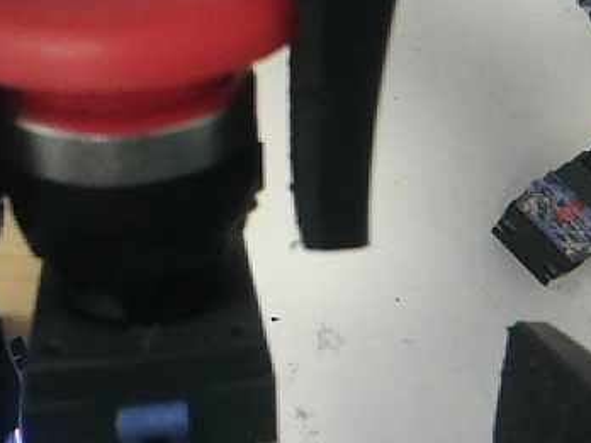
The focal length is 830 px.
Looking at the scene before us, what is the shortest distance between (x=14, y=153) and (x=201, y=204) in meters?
0.020

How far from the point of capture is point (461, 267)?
37.6 cm

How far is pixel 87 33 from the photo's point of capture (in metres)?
0.075

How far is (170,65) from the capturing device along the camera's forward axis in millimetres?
77

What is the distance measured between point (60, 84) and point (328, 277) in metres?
0.294

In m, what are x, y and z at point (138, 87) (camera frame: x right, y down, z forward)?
(-0.015, -0.012, 0.076)

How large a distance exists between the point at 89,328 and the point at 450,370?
279mm

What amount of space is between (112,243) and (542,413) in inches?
2.19

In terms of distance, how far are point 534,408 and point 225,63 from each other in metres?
0.058

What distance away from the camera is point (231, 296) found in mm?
101

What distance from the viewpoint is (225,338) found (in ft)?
0.312

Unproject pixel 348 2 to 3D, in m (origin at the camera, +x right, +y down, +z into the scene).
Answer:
(0.005, -0.022, 0.082)

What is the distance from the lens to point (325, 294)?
0.361 metres

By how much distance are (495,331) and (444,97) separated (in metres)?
0.118

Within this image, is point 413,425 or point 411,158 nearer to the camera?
point 413,425

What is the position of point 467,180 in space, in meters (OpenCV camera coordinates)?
(0.080, -0.019, 0.395)

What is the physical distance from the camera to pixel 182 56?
7.8cm

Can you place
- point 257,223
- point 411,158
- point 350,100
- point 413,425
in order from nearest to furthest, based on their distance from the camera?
1. point 350,100
2. point 413,425
3. point 257,223
4. point 411,158

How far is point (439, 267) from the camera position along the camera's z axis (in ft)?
1.229

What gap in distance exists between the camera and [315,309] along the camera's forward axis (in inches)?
14.08

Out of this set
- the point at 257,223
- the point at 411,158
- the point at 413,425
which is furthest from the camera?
the point at 411,158

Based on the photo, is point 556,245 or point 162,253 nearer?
point 162,253

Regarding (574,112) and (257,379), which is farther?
(574,112)
